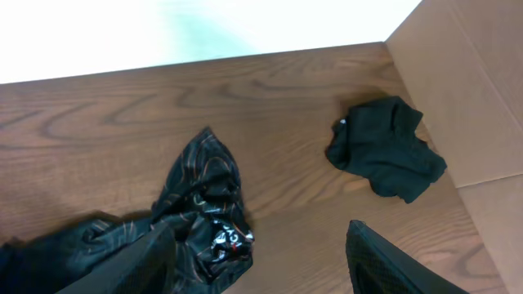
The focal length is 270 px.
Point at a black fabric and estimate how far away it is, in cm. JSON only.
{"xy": [377, 150], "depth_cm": 51.9}
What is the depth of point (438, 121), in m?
0.606
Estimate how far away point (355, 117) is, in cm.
53.5
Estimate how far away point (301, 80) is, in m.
0.612
